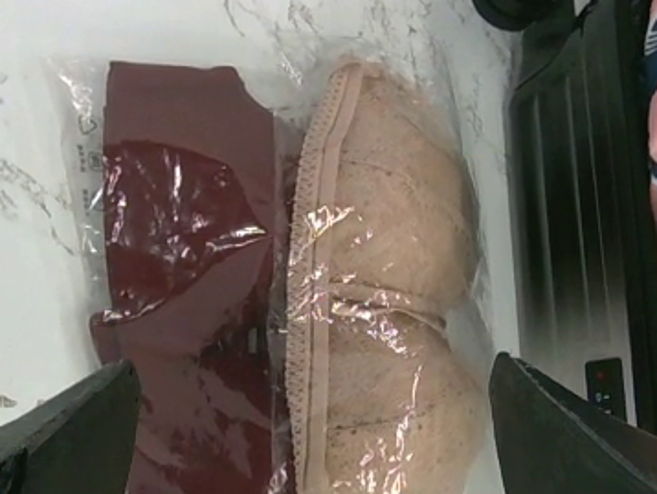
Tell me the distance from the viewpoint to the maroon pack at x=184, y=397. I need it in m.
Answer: 0.327 metres
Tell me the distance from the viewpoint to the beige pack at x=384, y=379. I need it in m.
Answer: 0.340 metres
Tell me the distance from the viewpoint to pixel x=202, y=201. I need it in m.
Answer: 0.346 metres
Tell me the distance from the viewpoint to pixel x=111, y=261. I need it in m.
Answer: 0.341 metres
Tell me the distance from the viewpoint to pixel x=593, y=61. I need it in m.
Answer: 0.378 metres
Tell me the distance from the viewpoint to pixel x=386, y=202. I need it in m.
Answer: 0.361 metres
